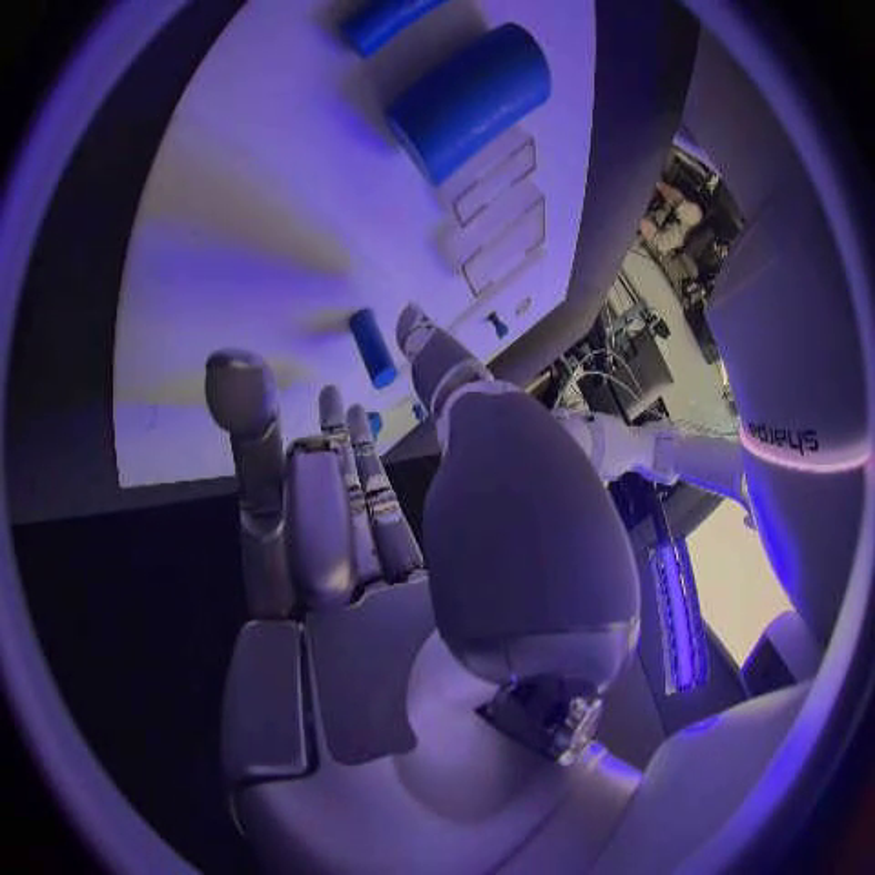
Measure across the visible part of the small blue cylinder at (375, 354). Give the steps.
True span ≈ 4.1 cm
Opposite edges: (358, 313), (388, 385)
Apparent span = √((388 − 358)² + (385 − 313)²) = 78 px
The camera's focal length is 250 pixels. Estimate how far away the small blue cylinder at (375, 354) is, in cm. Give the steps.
Depth = focal length × true span / apparent span = 250 × 4.1 / 78 = 13.1 cm
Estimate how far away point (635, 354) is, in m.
1.200
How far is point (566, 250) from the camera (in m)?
0.213
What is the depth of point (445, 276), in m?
0.167
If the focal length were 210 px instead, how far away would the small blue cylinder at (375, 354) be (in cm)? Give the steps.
Depth = focal length × true span / apparent span = 210 × 4.1 / 78 = 11.0 cm
